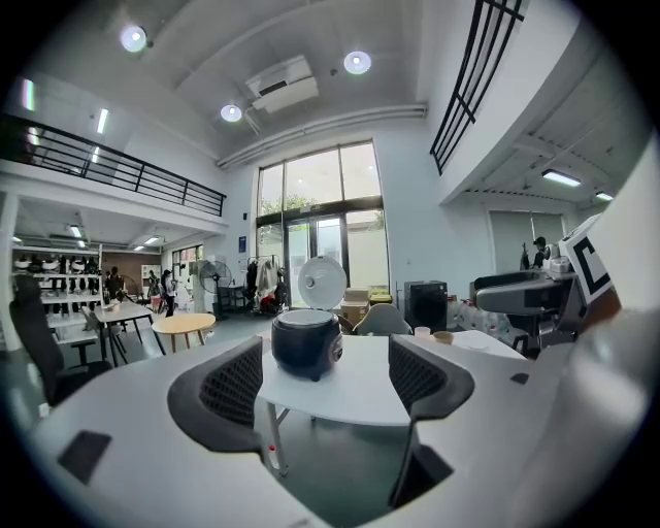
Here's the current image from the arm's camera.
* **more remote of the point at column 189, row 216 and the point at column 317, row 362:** point at column 189, row 216
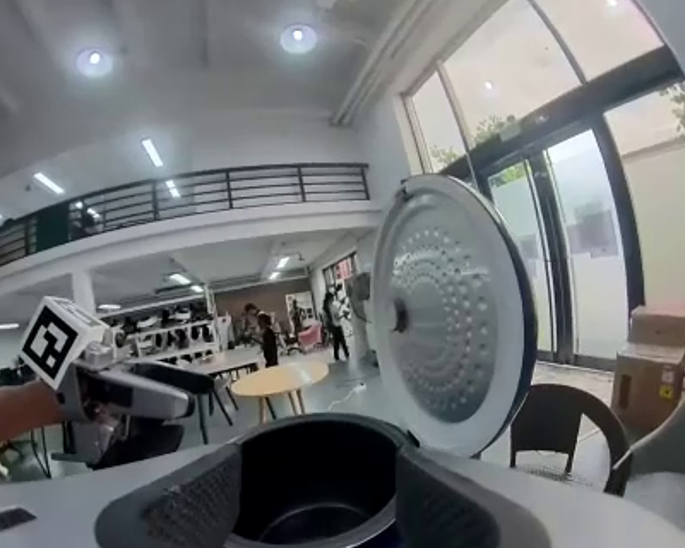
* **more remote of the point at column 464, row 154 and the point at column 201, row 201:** point at column 201, row 201
